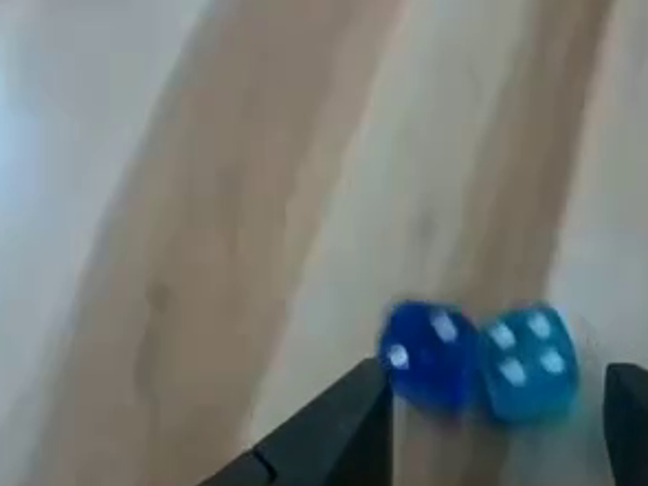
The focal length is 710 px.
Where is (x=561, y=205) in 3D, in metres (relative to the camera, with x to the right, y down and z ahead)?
(0.045, -0.007, 0.129)

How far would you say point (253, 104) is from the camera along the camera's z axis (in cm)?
15.5

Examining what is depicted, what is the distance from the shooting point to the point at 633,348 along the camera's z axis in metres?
0.115

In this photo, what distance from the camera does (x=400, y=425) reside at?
11.8 cm

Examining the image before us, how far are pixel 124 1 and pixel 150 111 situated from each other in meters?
0.034

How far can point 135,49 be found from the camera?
0.169 metres

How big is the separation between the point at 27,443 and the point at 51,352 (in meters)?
0.017

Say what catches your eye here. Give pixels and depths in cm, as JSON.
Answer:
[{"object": "dark blue die", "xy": [409, 366], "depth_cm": 10.6}]

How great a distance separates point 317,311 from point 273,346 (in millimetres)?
10

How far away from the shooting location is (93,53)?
0.171 meters

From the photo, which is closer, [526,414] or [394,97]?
[526,414]

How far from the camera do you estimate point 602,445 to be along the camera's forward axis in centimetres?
10.9

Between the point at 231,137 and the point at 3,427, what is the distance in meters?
0.070

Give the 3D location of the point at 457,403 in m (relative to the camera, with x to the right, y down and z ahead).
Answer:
(0.021, 0.025, 0.107)

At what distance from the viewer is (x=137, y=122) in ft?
0.525

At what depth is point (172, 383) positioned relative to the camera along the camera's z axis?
0.434 feet

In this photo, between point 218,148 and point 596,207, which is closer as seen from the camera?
point 596,207

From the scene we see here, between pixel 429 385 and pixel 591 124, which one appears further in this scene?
pixel 591 124
